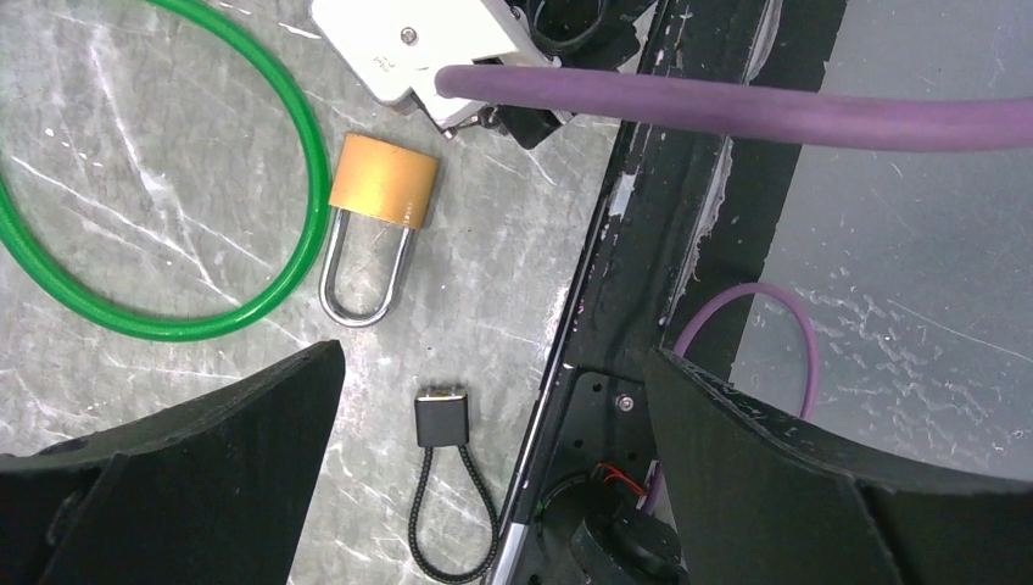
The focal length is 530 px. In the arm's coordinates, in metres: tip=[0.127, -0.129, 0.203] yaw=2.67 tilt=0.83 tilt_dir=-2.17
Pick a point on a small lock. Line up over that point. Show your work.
Small lock: pixel (381, 189)
Where the gripper would land: (466, 301)
Offset right in the picture ≈ -0.052 m
Offset up in the picture ≈ 0.068 m
Picture right, in the arm's axes = (cos(yaw), sin(yaw)) = (cos(2.67), sin(2.67)) = (-0.891, 0.454)
Picture up, in the arm's axes = (-sin(yaw), cos(yaw)) = (-0.454, -0.891)
Move = offset right × picture right + offset up × picture up = -0.052 × (-0.891, 0.454) + 0.068 × (-0.454, -0.891) = (0.015, -0.084) m
New position = tip + move = (0.127, -0.129) + (0.015, -0.084) = (0.142, -0.213) m
Length of the move = √(0.015² + (-0.084)²) = 0.085 m
Lined up to begin with (within 0.02 m)? 0.085 ≥ 0.02, so no
